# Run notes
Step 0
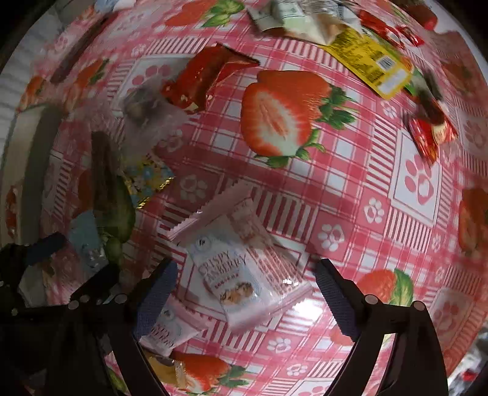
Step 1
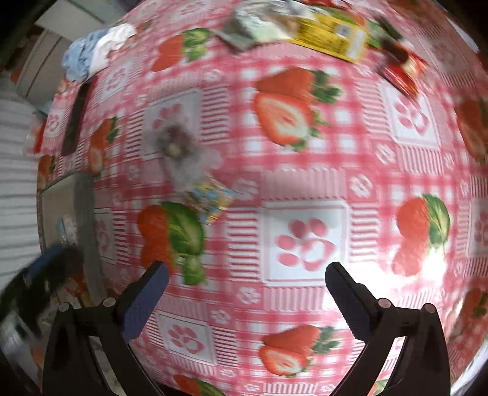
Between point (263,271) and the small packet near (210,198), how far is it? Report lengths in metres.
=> ~0.058 m
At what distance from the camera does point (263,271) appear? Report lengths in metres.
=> ~0.115 m
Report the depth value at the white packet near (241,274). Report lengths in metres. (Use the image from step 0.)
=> ~0.105 m
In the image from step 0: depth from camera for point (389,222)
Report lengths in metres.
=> ~0.101 m
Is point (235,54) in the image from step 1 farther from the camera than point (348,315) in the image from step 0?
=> yes
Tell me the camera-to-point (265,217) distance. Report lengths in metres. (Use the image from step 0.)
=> ~0.104 m
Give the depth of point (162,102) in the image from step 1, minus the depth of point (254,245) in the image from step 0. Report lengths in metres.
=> 0.026 m
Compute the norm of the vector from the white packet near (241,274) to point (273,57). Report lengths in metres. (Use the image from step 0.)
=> ~0.148 m
